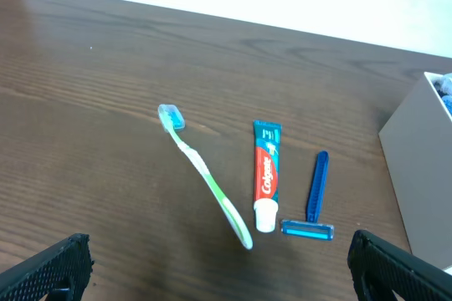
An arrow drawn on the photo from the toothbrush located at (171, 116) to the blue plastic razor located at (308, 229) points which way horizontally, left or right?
right

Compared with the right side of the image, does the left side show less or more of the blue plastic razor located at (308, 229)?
less

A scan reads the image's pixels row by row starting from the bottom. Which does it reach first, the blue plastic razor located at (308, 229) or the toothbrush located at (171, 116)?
the blue plastic razor

